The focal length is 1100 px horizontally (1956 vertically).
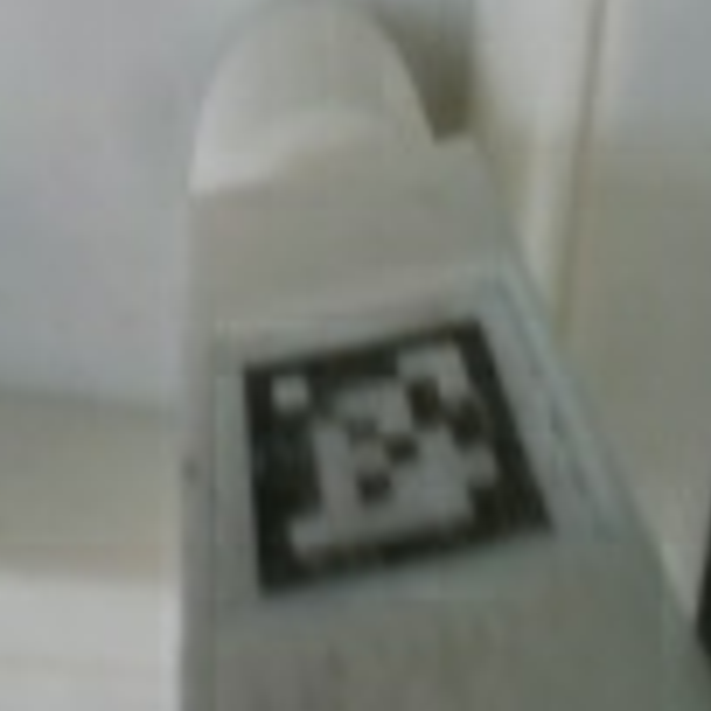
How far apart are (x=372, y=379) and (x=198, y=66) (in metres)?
0.053

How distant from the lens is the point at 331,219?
0.113 meters

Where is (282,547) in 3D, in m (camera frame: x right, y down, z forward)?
(-0.006, 0.008, 0.085)

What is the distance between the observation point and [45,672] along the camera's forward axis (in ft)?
0.420

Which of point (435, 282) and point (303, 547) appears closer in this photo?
point (303, 547)

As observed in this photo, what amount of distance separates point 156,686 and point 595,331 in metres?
0.056

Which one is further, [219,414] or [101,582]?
[101,582]

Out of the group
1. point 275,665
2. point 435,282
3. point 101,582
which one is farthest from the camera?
point 101,582

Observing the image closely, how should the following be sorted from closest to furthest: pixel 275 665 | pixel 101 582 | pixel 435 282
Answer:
pixel 275 665, pixel 435 282, pixel 101 582

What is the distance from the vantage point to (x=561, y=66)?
0.384 feet

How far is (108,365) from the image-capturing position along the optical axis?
0.483ft

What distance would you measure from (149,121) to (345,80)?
0.090 feet

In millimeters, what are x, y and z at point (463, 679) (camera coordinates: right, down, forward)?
(7, 13, 76)

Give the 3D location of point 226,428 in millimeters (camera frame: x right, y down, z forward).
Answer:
(-11, 4, 94)

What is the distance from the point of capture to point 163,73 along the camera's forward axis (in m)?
0.139

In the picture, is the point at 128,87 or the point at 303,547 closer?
the point at 303,547

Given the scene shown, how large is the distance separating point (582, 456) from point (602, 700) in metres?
0.017

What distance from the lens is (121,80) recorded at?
139 mm

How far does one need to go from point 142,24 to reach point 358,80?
0.094 ft

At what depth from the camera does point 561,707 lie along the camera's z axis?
75 mm

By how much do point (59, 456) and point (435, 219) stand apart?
2.21 inches

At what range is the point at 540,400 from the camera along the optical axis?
9.4 centimetres

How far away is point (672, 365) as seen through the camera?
12.6cm
